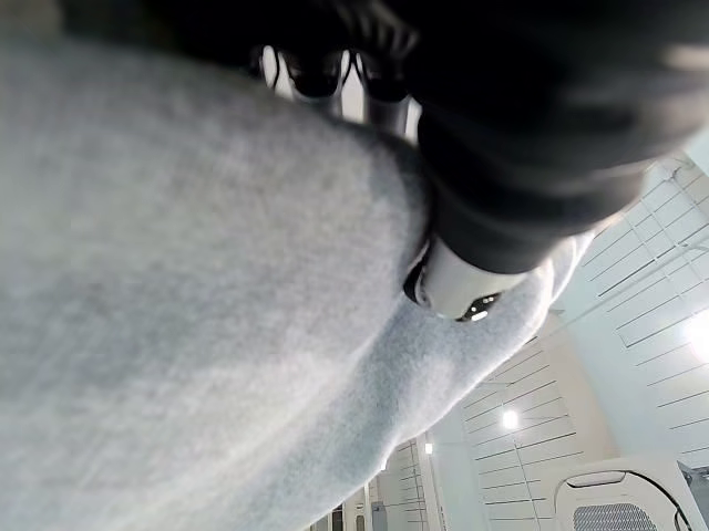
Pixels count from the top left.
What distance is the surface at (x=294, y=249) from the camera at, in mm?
68 mm

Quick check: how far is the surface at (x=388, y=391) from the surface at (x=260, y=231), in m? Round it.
0.07 m

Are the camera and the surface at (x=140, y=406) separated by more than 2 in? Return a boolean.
True

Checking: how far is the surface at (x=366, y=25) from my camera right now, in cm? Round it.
7 cm

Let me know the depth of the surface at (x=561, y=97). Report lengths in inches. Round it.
2 in

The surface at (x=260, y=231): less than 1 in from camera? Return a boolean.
False

